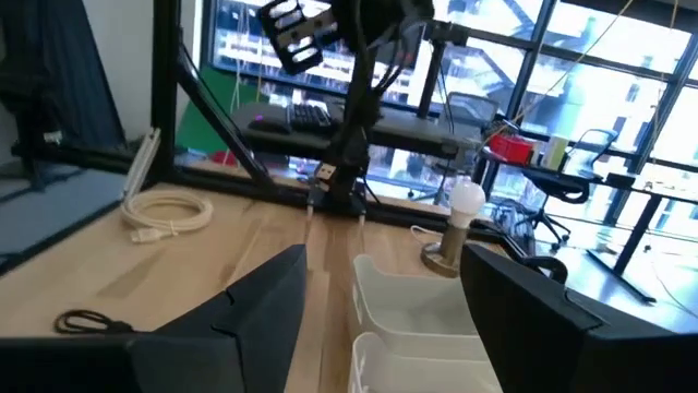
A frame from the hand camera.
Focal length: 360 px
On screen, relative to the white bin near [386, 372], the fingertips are higher.
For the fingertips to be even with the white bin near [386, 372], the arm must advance 6.0 inches.
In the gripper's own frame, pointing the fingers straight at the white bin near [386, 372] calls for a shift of 0.7 inches to the right and 8.3 inches down.
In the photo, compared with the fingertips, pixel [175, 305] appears lower.
